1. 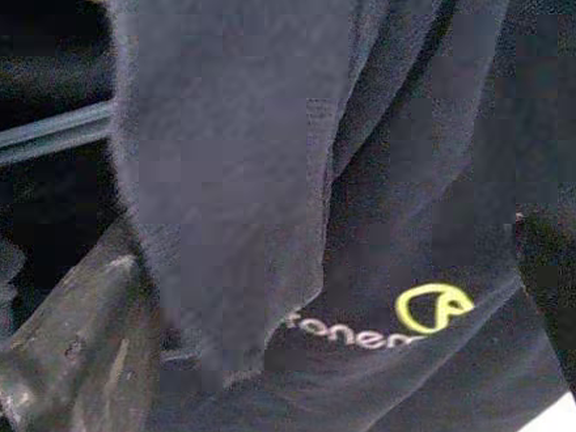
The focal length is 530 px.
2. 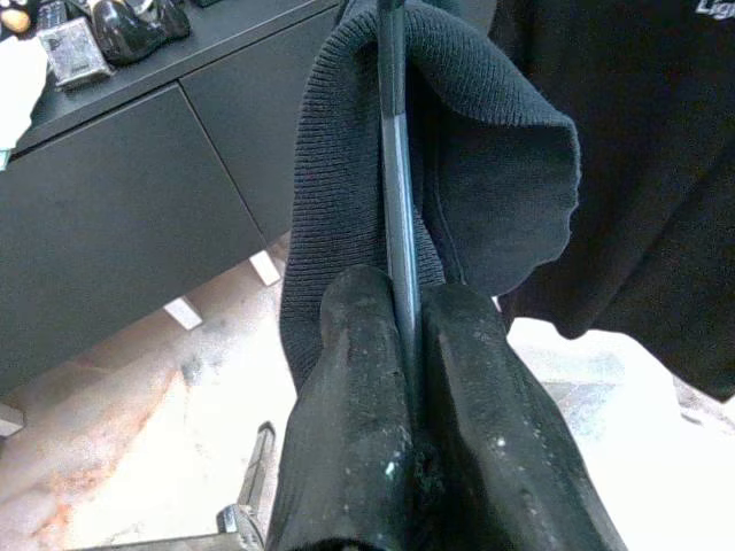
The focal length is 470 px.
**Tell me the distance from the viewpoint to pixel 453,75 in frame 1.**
Along the camera's viewing axis, pixel 453,75 in frame 1 is 98 millimeters out.

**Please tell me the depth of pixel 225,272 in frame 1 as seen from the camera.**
Pixel 225,272 in frame 1 has a depth from the camera of 82 millimeters.

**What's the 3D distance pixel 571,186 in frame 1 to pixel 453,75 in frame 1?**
The distance from pixel 571,186 in frame 1 to pixel 453,75 in frame 1 is 46 millimeters.

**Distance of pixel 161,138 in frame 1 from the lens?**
The distance from the camera to pixel 161,138 in frame 1 is 67 millimeters.

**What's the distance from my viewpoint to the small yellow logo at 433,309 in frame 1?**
The small yellow logo at 433,309 in frame 1 sits 155 millimeters from the camera.

